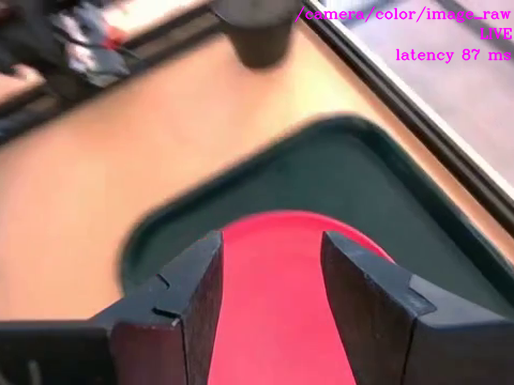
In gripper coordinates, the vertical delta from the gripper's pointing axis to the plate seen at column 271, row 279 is 16.9 cm down.
